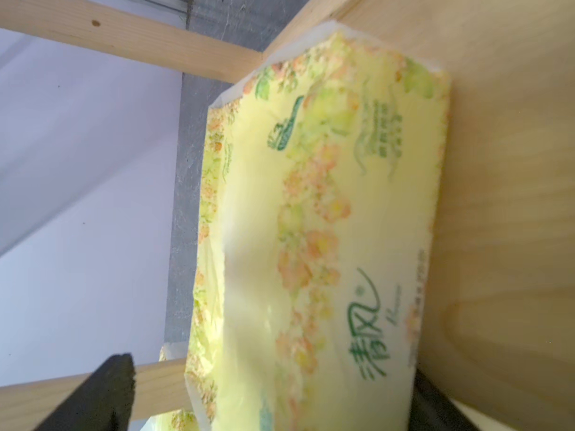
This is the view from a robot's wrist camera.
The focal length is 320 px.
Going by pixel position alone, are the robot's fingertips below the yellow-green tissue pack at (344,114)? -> Yes
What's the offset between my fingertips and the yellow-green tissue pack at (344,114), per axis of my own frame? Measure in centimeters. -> Right 1.7 centimeters, then up 7.4 centimeters, then back 0.0 centimeters
